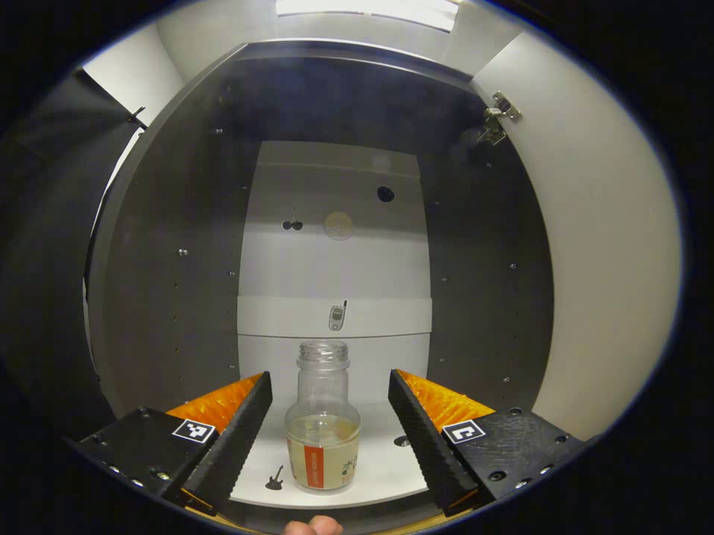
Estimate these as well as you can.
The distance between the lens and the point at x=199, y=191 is 18.5 cm.
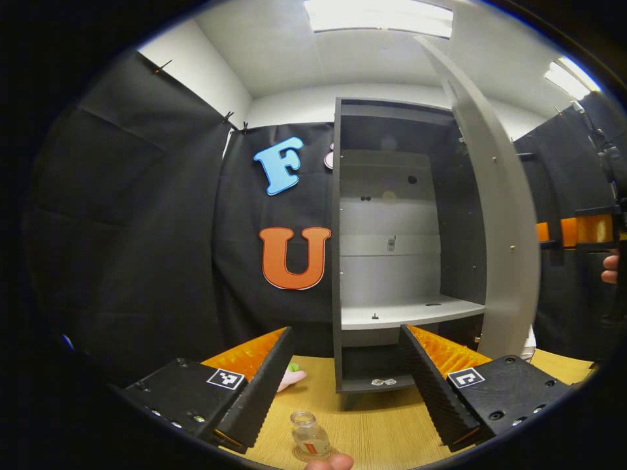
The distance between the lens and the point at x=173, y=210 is 69.4 cm.
